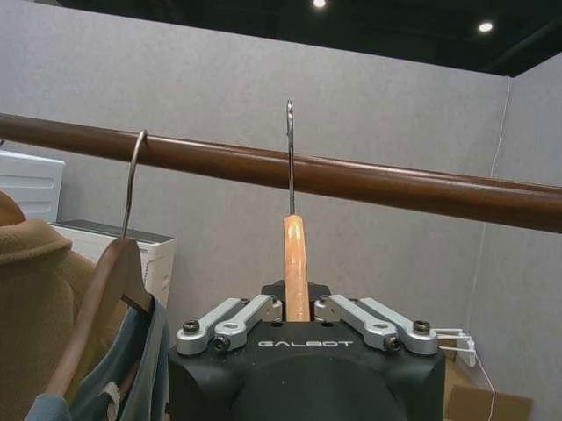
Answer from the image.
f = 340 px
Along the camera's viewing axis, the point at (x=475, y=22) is 3.88 metres out.
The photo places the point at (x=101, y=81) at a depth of 1.89 metres.
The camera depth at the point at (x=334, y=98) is 1.82 metres.
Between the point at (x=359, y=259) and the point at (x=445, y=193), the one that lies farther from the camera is the point at (x=359, y=259).
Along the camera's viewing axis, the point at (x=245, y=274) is 1.99 metres out.
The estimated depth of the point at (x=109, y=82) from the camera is 1.89 metres.
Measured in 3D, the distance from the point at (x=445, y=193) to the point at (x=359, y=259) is 1.76 metres.
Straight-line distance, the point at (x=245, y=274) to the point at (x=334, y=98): 1.09 metres.
